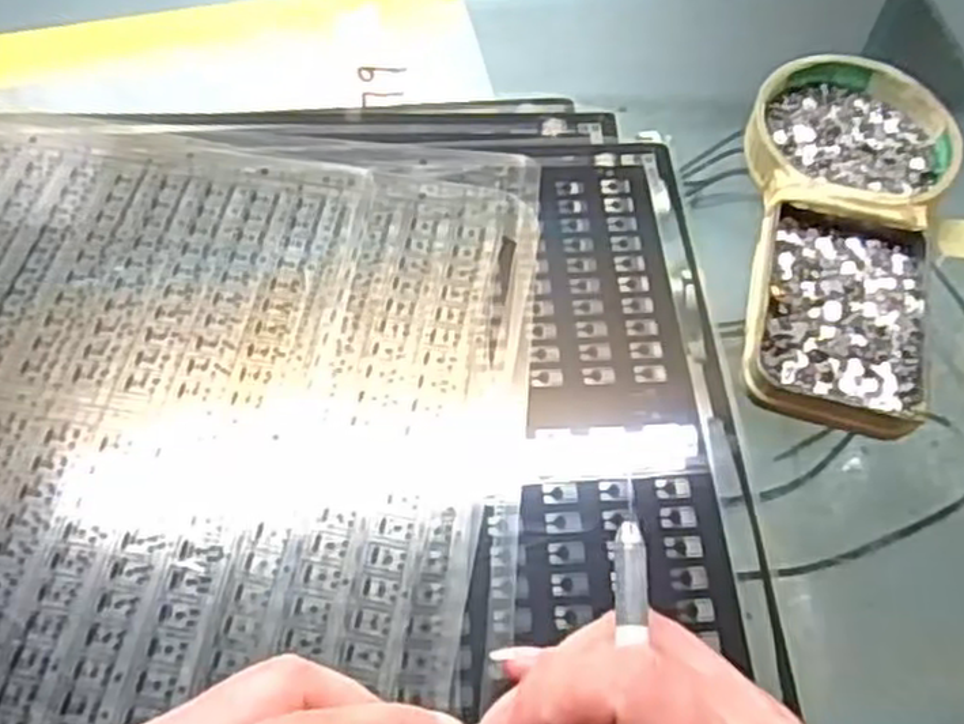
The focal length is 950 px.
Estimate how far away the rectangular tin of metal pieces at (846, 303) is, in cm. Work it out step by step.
Edge pixels: (831, 207), (831, 428)
True size ≈ 8.2 cm
Size in the image = 428 − 207 = 221 px
Distance = focal length × true size / size in the image = 950 × 8.2 / 221 = 35.2 cm
